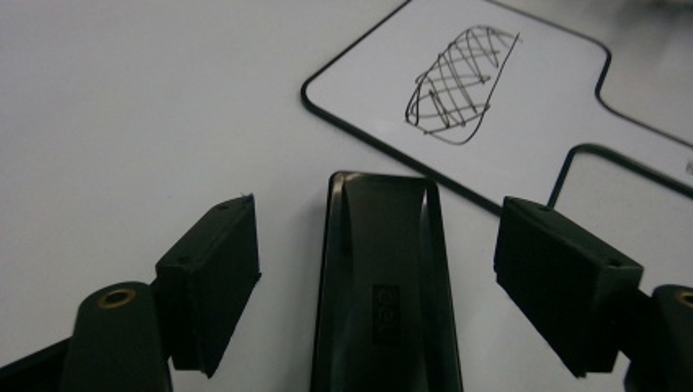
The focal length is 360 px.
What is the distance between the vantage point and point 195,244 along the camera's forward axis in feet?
0.242

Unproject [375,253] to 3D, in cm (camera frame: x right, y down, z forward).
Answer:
(1.1, 2.2, 13.8)

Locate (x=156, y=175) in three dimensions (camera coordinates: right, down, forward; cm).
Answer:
(-10.2, -1.1, 18.9)

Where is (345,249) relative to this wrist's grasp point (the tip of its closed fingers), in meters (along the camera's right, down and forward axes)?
(-0.010, 0.013, 0.025)

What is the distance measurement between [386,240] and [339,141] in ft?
0.288

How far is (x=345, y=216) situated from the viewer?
5.77 inches

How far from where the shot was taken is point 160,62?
24.0 cm

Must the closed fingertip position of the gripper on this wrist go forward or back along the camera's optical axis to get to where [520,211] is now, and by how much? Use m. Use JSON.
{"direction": "back", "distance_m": 0.024}

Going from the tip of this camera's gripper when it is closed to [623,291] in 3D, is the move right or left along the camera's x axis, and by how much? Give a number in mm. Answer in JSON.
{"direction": "right", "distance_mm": 43}

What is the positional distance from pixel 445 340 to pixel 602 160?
16.8 centimetres

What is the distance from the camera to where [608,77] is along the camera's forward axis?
26.7 cm

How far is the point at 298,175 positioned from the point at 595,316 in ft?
0.497

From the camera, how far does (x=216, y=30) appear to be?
0.265 m

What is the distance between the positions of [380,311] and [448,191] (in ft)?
0.299

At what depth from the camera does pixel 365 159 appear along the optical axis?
20.4cm

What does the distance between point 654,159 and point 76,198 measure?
1.079ft

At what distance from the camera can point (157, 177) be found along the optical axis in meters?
0.188

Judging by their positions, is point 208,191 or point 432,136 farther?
point 432,136

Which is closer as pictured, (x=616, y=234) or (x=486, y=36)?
(x=616, y=234)

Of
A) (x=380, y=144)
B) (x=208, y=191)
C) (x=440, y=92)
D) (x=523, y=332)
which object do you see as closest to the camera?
(x=523, y=332)

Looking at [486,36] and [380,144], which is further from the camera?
[486,36]

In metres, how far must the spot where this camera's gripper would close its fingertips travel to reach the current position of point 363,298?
0.033

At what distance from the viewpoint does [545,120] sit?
0.229 meters

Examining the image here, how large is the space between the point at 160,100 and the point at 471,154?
0.193 metres

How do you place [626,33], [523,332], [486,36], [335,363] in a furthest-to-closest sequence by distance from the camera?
[626,33]
[486,36]
[523,332]
[335,363]

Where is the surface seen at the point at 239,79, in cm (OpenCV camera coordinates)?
(-7.2, -7.8, 23.7)

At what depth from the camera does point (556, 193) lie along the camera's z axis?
0.195 meters
